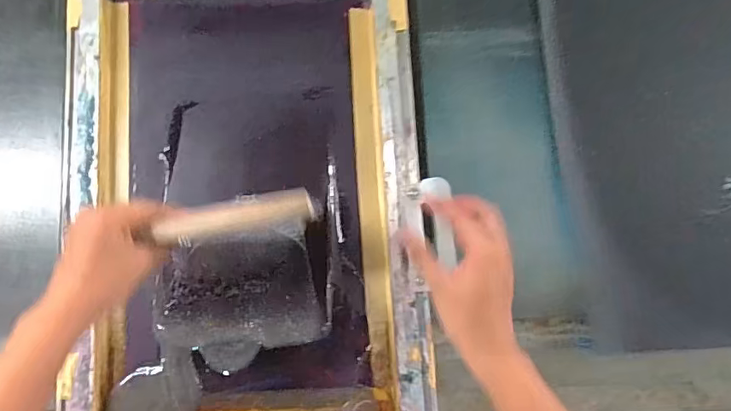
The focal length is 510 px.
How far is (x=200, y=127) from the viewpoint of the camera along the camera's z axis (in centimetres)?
58.7

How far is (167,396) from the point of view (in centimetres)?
52.6

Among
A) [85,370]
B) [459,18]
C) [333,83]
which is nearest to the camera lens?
[85,370]

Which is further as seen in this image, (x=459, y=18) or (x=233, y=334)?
(x=459, y=18)

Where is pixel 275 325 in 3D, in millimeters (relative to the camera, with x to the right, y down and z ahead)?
(-101, 134, 557)

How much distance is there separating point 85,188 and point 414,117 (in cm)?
37.6

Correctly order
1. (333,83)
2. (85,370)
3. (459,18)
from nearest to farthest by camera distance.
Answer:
(85,370)
(333,83)
(459,18)

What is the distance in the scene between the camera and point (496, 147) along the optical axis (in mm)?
784

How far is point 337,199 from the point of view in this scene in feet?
1.93

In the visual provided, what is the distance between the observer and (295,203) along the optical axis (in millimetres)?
449

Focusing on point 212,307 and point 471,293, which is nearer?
point 471,293

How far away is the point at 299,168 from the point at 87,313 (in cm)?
28.7

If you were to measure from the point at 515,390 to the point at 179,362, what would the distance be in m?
0.35

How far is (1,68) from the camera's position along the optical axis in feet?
1.86

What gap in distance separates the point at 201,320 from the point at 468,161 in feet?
1.58

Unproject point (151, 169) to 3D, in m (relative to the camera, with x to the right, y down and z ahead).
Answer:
(-0.252, -0.043, 0.575)

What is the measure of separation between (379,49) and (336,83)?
0.06 meters

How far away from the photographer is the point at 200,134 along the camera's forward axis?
585 mm

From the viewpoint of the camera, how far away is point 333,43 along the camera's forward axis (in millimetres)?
618

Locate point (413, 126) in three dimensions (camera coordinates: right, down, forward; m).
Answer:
(0.052, -0.089, 0.586)

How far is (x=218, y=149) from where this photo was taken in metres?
0.59

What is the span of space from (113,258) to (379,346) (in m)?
0.30
